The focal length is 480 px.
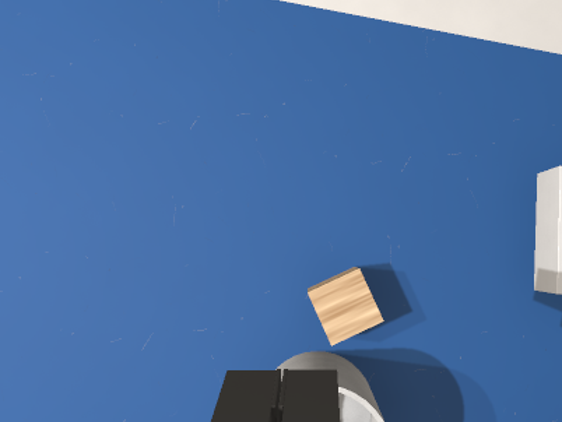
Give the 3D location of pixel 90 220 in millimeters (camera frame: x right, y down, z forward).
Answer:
(-141, 7, 378)

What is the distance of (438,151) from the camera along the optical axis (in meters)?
0.365

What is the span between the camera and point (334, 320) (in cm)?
32.2

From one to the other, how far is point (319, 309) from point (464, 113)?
18.9 centimetres

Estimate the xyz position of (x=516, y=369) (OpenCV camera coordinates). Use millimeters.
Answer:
(176, 119, 348)

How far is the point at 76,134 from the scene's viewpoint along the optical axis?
384mm

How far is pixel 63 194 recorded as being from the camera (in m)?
0.380

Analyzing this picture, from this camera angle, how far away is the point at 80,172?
38.1 cm

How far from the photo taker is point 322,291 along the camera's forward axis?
1.062 feet

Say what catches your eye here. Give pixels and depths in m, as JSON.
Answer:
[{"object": "cube", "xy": [344, 305], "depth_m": 0.322}]

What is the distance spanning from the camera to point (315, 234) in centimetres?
36.6

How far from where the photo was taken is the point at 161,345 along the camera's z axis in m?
0.366

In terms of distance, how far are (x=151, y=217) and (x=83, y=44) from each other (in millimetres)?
146
